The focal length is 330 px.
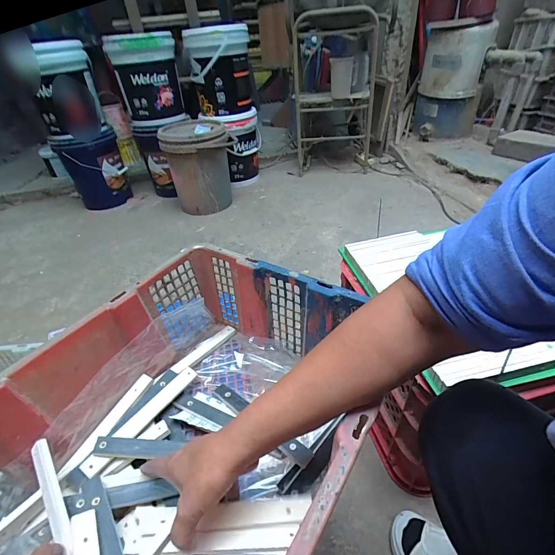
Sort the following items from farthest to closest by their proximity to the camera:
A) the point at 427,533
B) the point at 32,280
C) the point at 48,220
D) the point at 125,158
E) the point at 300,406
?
the point at 125,158
the point at 48,220
the point at 32,280
the point at 427,533
the point at 300,406

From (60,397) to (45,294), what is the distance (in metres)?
0.965

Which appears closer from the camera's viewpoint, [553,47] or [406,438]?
[406,438]

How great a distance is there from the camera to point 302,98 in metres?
1.630

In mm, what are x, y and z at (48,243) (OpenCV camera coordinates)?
(-1026, -152, 1469)

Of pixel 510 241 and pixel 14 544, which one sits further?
pixel 14 544

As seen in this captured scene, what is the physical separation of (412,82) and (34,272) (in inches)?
96.62

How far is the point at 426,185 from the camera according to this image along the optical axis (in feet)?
5.545

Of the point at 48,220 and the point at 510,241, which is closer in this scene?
the point at 510,241

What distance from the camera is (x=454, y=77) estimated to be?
74.83 inches

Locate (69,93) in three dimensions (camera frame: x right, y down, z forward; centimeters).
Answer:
(-86.8, -76.8, 137.2)

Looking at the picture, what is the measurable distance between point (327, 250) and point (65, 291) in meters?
0.983

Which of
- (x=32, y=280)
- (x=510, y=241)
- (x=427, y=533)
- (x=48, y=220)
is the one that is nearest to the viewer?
(x=510, y=241)

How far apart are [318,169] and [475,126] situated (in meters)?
1.176

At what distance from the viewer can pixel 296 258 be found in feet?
4.071

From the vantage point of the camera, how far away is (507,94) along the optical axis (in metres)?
1.865

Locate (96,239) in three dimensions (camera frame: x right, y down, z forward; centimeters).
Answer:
(-80.3, -16.7, 145.6)

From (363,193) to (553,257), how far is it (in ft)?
5.185

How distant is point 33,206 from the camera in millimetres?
1798

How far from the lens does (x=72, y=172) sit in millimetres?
1591

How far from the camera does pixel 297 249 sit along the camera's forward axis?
4.186 ft

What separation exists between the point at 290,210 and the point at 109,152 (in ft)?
3.019

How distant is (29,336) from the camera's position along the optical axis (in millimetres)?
1045
